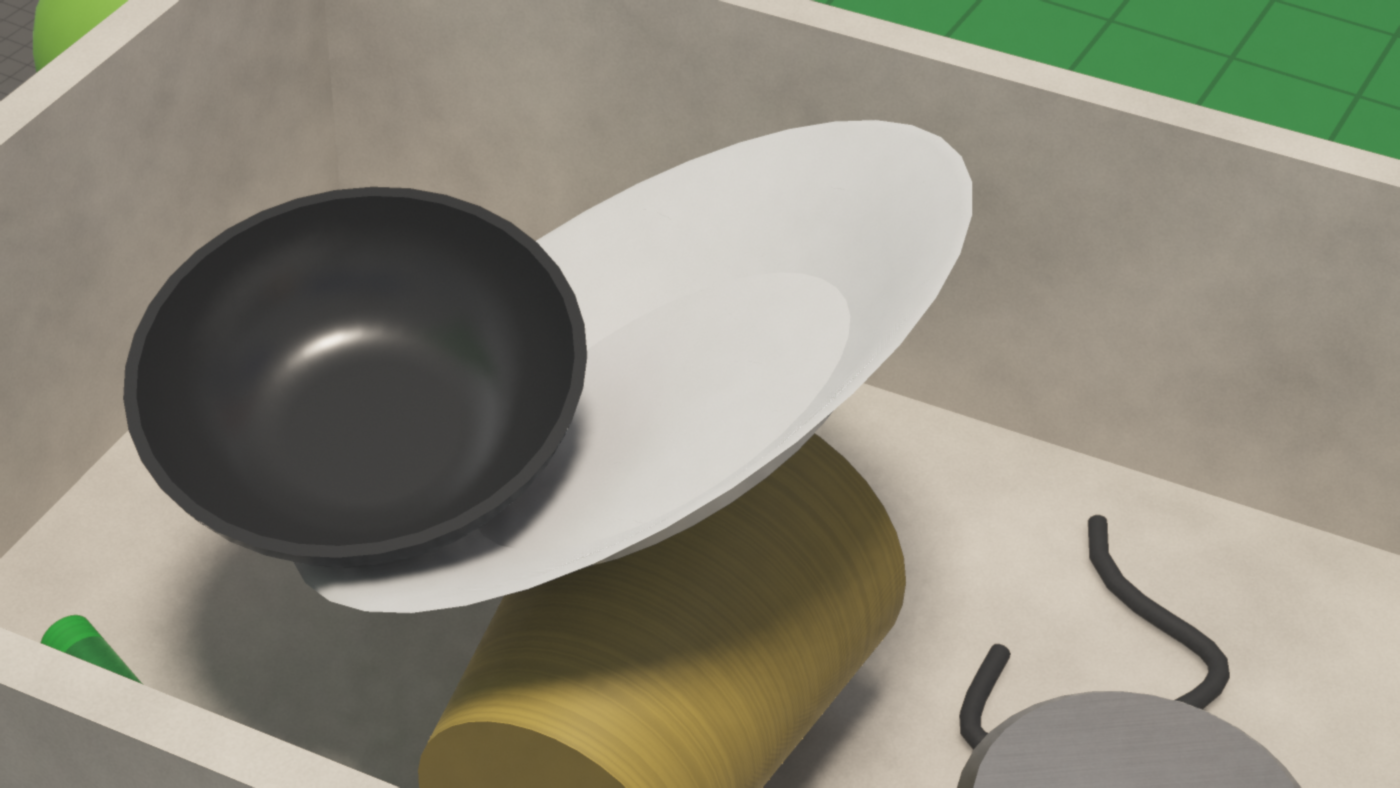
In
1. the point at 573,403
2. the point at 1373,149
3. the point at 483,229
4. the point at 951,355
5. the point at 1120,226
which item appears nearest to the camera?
the point at 573,403

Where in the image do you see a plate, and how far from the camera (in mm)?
[707, 345], 564 mm

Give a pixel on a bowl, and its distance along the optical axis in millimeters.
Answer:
(356,375), 571 millimeters

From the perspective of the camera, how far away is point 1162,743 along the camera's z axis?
55.3 cm

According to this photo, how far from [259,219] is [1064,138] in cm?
21.1

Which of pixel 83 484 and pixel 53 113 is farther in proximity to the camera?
pixel 83 484

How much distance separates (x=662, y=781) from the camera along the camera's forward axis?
0.499 m

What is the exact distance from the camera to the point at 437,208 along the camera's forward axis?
0.568 m

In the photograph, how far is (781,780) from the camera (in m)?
0.585

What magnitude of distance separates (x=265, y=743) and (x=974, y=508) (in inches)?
10.92

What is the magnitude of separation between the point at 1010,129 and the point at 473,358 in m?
0.160

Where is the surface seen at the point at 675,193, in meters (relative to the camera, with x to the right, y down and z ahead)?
(-0.006, -0.052, 0.613)

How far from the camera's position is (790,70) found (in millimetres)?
645

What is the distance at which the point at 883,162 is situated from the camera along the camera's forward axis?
56.4 cm

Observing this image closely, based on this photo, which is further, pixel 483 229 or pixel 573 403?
pixel 483 229

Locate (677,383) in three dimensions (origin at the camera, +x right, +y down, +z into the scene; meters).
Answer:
(-0.005, -0.002, 0.556)

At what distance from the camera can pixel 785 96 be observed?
2.135 ft

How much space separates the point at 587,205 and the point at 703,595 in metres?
0.214

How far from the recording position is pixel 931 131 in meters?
0.637
